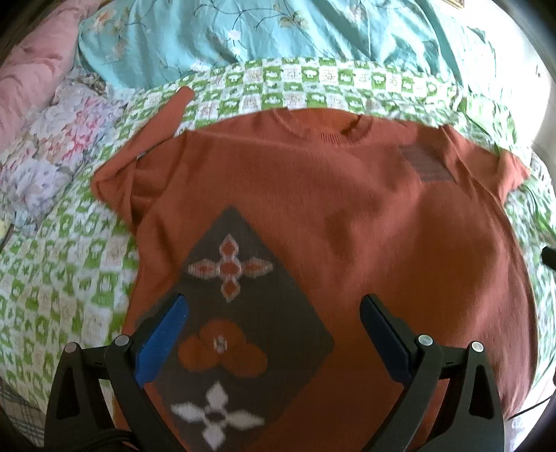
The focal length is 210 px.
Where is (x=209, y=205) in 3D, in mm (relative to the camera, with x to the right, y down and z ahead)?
(-66, -30, 213)

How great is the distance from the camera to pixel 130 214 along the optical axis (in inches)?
8.42

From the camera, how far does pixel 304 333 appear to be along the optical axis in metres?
0.15

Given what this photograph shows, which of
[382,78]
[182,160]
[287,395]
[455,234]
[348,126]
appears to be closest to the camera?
[287,395]

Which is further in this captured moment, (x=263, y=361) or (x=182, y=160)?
(x=182, y=160)

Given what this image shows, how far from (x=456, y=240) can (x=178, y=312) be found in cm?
27.3

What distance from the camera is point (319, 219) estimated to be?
0.21 m

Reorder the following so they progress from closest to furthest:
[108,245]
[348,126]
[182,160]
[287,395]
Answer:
1. [287,395]
2. [108,245]
3. [182,160]
4. [348,126]

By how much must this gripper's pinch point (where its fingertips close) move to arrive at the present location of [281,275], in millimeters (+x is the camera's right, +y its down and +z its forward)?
(7, -1, 50)

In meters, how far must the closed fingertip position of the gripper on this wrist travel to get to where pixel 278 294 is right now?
0.04

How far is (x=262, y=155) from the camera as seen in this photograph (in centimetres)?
25.3

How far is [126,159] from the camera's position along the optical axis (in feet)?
0.90

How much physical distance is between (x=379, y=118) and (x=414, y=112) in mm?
127

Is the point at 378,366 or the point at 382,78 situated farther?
the point at 382,78

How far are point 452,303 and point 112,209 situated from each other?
1.419 ft

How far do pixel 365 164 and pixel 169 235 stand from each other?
253 mm

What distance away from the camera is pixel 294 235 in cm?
19.8

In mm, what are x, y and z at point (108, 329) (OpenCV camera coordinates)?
(-170, 97, 158)

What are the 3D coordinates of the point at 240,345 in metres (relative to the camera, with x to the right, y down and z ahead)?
(-0.025, 0.086, 0.151)

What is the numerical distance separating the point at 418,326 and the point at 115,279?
310mm

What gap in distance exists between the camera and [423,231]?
0.20m

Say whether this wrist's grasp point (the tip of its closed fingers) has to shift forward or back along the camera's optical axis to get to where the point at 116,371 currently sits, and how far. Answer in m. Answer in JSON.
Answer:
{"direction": "back", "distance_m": 0.084}

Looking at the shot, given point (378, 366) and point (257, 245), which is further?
point (257, 245)

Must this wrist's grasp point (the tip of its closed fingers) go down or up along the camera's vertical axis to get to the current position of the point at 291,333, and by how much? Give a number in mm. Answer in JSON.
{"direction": "down", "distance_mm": 43}

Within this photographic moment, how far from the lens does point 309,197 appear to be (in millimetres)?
220

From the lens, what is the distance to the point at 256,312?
0.17 metres

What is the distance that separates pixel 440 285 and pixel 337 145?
0.23 meters
